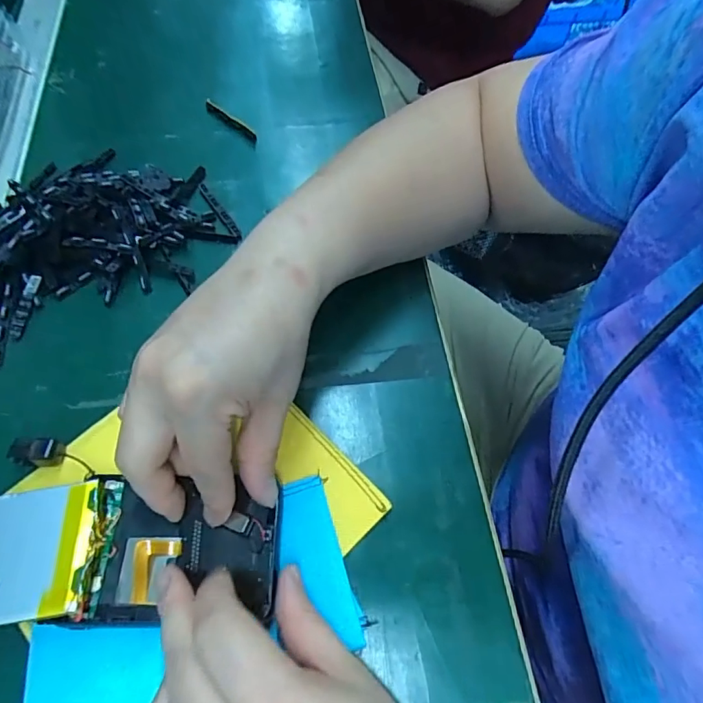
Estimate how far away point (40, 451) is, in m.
0.27
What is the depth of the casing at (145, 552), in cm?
24.7
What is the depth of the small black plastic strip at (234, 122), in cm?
41.7
